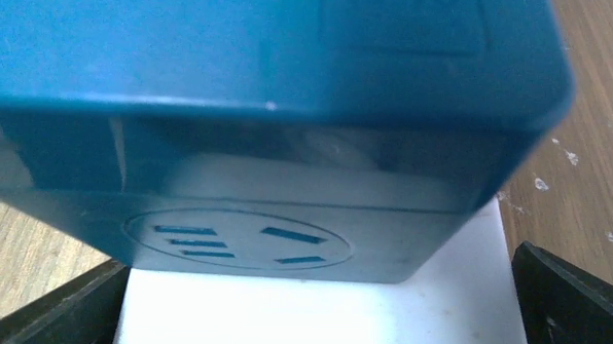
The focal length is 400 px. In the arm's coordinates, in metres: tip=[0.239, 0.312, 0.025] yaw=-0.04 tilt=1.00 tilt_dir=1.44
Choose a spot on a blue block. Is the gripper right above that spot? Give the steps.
Blue block: pixel (282, 81)
Where the gripper would land: (332, 273)
Gap right in the picture ≈ -0.014 m
Gap up in the picture ≈ -0.002 m
Picture right, in the arm's axes = (cos(yaw), sin(yaw)) = (cos(-0.04), sin(-0.04)) = (0.999, -0.040)
Picture up, in the arm's axes = (-sin(yaw), cos(yaw)) = (0.040, 0.999)
Move = gap right × picture right + gap up × picture up = -0.014 × (0.999, -0.040) + (-0.002) × (0.040, 0.999) = (-0.014, -0.001) m
Goal = tip + move = (0.239, 0.312) + (-0.014, -0.001) = (0.225, 0.311) m
Length of the move = √((-0.014)² + (-0.001)²) = 0.014 m
Lined up (within 0.02 m)? 0.014 < 0.02, so yes
